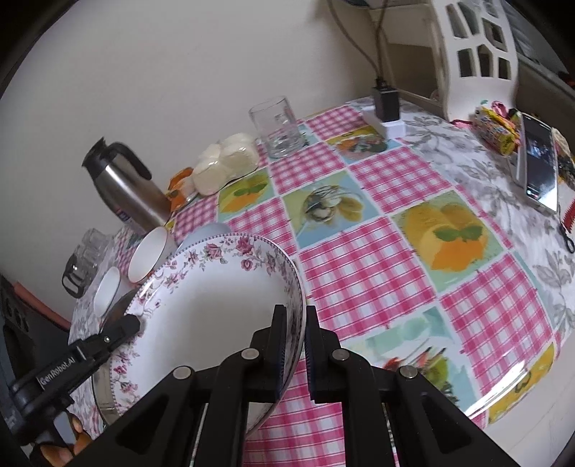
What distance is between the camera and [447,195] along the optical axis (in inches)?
9.44

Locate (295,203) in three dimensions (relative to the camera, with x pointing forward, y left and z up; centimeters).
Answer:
(33.3, -0.7, 7.7)

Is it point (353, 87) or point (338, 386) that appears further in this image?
point (353, 87)

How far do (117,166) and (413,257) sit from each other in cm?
57.0

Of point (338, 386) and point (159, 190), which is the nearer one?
point (338, 386)

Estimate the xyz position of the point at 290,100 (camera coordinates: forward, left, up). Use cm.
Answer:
(49.8, 0.2, 41.8)

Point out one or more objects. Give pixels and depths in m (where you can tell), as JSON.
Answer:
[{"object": "clear glass mug", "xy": [277, 126]}, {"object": "phone", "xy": [538, 169]}, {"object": "counter", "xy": [377, 259], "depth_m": 0.236}]

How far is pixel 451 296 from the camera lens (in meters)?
0.179

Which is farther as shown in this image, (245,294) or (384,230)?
(384,230)

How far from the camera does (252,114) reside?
35.9 centimetres

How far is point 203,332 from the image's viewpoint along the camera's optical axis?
170 millimetres

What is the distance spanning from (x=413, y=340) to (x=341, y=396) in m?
0.152

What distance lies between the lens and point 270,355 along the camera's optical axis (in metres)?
0.078

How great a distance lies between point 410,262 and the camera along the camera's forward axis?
8.55 inches

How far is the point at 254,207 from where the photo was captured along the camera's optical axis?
1.196ft

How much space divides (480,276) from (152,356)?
1.099ft

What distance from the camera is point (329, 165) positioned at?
353 millimetres

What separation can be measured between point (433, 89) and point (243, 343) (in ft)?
2.794
